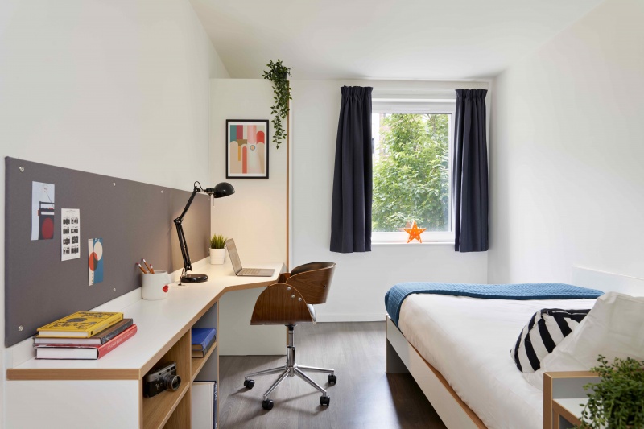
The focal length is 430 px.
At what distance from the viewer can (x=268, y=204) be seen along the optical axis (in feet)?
12.1

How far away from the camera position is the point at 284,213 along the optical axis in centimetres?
370

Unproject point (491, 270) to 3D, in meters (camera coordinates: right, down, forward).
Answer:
(1.86, 0.61, 4.77)

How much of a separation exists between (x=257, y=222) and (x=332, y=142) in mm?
1454

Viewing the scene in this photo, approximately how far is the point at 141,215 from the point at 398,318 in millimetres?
1681

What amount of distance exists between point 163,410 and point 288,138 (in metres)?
2.62

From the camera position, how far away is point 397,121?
4.90 metres

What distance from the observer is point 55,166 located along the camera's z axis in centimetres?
147

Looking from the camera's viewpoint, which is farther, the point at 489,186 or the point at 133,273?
the point at 489,186

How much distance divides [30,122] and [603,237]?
3.35m

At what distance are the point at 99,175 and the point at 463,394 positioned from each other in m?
1.71

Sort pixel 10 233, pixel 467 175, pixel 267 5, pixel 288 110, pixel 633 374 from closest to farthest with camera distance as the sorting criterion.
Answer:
pixel 633 374 < pixel 10 233 < pixel 267 5 < pixel 288 110 < pixel 467 175

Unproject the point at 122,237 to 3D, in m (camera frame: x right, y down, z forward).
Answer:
(-0.92, 0.10, 2.01)

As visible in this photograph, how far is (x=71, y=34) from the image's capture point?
1.55 meters

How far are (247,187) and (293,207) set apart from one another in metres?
1.01

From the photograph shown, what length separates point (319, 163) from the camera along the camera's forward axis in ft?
15.3

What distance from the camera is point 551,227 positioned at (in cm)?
366

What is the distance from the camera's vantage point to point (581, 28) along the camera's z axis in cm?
323

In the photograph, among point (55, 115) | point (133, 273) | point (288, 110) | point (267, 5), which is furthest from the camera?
point (288, 110)

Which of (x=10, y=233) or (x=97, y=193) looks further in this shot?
(x=97, y=193)

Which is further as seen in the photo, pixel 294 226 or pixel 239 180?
pixel 294 226

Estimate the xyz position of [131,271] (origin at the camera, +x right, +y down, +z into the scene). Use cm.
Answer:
(-92, 28, 211)

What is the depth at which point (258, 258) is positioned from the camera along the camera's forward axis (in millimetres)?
3670
